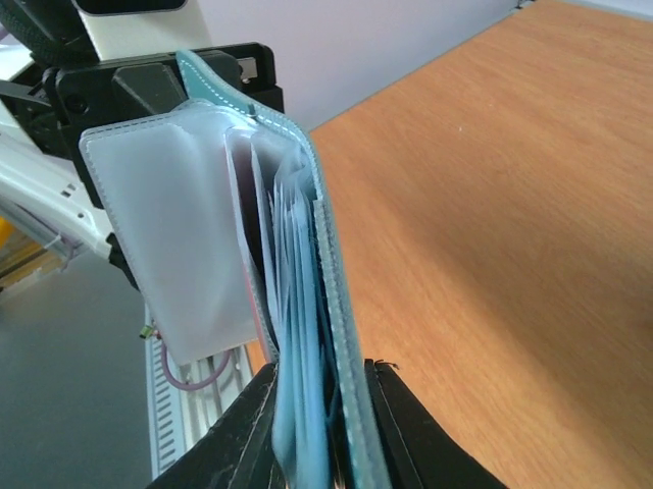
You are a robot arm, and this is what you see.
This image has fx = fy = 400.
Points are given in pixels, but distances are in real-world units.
dist the spot at 202,32 to the spot at 462,85: 0.555 m.
the spot at 620,468 farther than the spot at 202,32 by: 0.101 m.
measured depth of the spot at 105,303: 0.625 m.
distance the spot at 105,303 to the spot at 620,468: 0.654 m.
which nearer the spot at 462,85 vs the spot at 525,155: The spot at 525,155.
depth of the spot at 579,416: 0.311 m.
the spot at 542,146 camera distance: 0.497 m.
